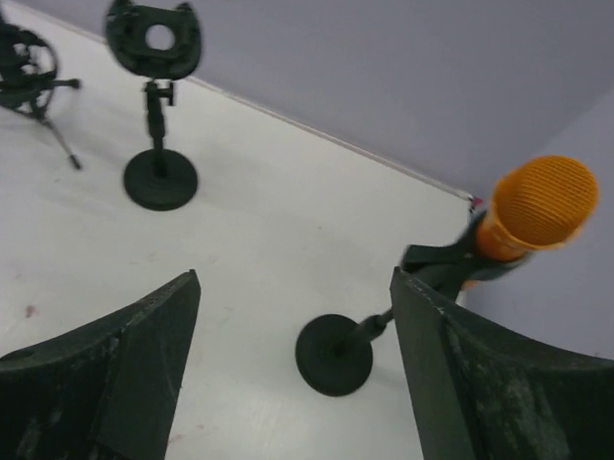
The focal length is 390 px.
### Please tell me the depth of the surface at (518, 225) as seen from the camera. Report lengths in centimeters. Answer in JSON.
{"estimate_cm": 20.7}

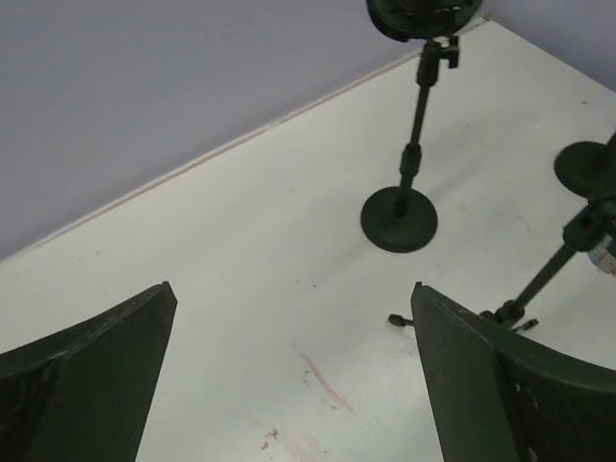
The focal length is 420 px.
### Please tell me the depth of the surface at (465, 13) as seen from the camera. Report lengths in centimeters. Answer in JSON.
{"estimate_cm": 38.4}

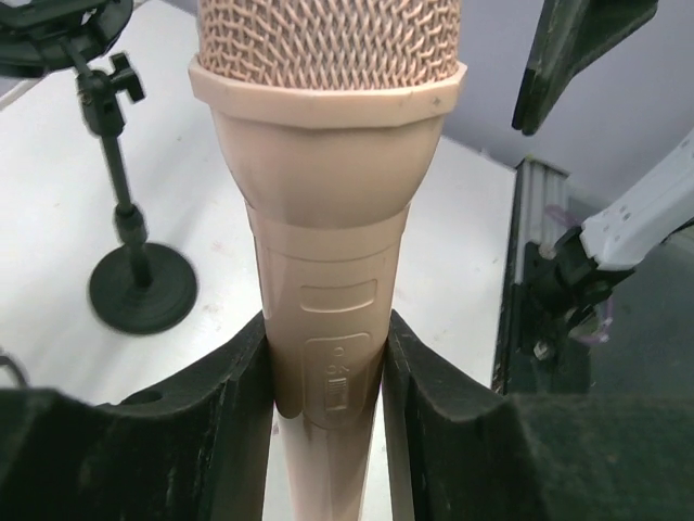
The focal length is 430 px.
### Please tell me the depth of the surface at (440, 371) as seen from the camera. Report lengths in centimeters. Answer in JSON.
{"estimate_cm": 8.9}

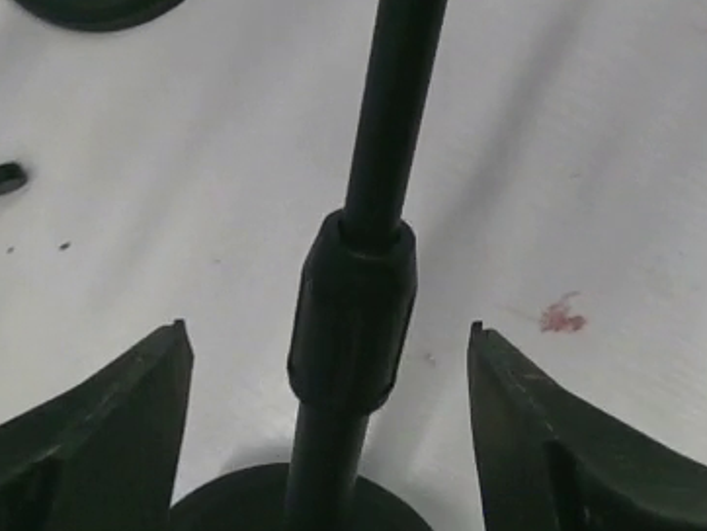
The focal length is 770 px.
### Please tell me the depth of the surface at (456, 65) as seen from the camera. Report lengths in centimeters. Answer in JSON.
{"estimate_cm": 28.1}

